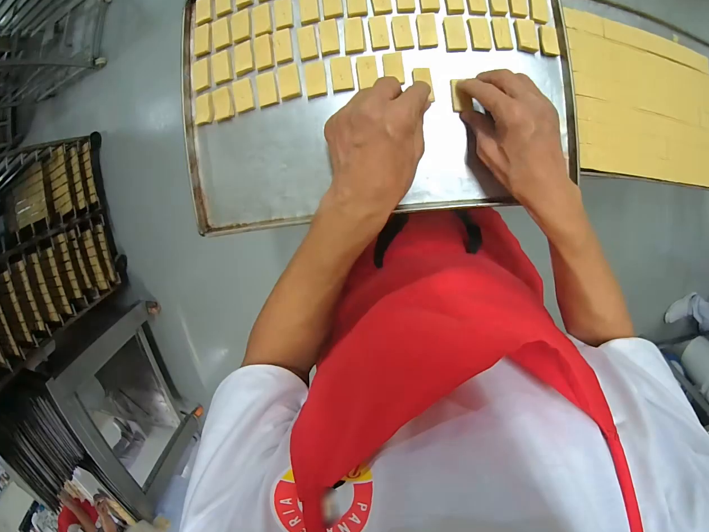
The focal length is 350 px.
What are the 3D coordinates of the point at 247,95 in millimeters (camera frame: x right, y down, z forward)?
(-123, -185, 335)

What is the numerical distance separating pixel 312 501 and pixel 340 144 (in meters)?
0.266

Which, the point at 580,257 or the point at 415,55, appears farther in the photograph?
the point at 415,55

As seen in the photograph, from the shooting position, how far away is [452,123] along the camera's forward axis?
33.1 centimetres

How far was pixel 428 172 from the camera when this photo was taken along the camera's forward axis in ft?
1.167

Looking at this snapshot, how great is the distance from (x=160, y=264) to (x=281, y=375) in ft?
4.956

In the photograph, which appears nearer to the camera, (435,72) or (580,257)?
(580,257)

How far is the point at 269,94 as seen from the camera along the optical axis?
1.097 ft

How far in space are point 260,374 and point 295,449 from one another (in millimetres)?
97

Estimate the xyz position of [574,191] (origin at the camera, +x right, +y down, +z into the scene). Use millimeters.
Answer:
(201, -72, 267)

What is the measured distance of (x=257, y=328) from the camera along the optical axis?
36.2cm

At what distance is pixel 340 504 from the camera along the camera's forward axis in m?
0.167

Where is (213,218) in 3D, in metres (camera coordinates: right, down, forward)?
(-0.175, -0.059, 0.400)

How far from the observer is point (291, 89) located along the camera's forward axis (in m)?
0.331

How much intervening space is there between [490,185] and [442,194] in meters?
0.054

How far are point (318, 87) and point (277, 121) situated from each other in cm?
5.8

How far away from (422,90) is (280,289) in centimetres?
23.6

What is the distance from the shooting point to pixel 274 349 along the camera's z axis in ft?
1.149

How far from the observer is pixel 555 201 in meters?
0.263

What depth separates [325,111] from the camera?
1.109 feet
